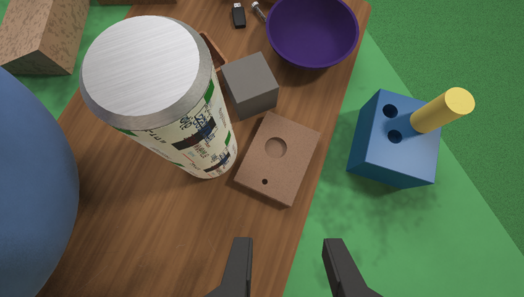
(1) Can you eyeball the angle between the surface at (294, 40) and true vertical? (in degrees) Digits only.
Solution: 90
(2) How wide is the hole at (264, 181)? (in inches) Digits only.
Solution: 0.2
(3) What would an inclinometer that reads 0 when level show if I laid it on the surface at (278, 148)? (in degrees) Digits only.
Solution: 0
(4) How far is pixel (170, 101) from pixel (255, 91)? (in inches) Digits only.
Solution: 4.5
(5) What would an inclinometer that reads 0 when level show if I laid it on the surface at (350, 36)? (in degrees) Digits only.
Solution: 65
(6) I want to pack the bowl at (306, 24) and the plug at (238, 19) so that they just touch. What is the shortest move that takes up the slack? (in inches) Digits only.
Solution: 1.2
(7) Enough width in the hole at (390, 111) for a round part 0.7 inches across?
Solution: No.
